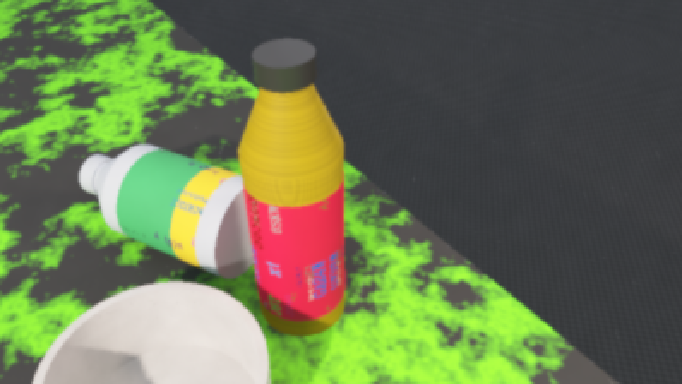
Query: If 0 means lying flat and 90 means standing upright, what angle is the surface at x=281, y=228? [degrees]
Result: 90
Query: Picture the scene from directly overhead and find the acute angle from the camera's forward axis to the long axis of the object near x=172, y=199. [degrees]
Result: 62
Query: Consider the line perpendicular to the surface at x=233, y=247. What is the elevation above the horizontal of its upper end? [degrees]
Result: 0
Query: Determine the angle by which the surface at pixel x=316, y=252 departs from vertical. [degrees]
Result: 0
